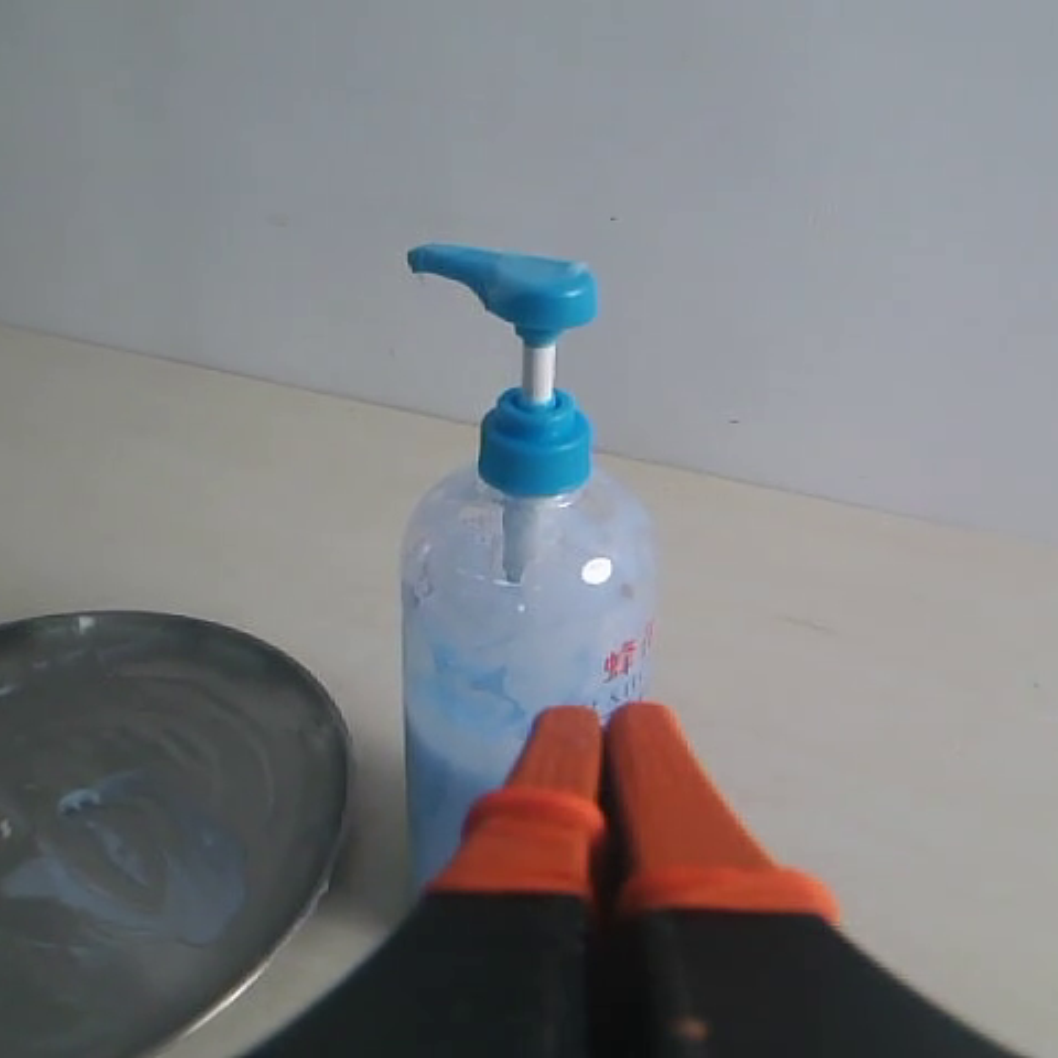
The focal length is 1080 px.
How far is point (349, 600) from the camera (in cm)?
60.2
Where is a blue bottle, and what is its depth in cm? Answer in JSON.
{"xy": [523, 598], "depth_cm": 33.5}
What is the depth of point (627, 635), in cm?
34.8
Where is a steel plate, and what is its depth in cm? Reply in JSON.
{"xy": [111, 818], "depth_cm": 46.1}
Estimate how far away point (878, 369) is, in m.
0.659
